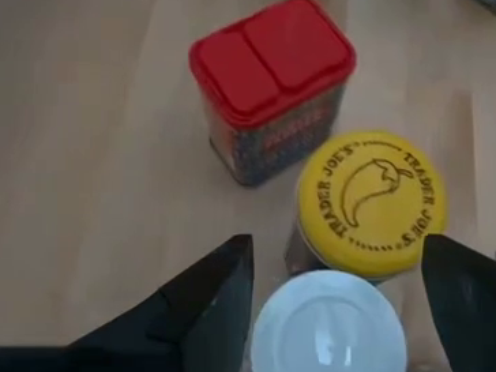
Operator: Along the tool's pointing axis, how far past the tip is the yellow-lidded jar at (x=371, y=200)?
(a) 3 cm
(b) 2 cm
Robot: (a)
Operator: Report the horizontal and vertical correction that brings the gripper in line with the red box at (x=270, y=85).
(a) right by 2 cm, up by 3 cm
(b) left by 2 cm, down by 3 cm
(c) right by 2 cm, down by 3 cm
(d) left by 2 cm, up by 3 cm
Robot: (d)
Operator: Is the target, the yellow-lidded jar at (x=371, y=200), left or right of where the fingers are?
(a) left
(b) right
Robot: (b)
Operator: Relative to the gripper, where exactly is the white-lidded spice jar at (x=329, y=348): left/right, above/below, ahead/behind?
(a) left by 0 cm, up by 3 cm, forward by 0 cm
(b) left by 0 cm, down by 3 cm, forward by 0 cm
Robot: (b)
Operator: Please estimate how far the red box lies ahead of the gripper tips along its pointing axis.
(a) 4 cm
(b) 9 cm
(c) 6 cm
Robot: (b)
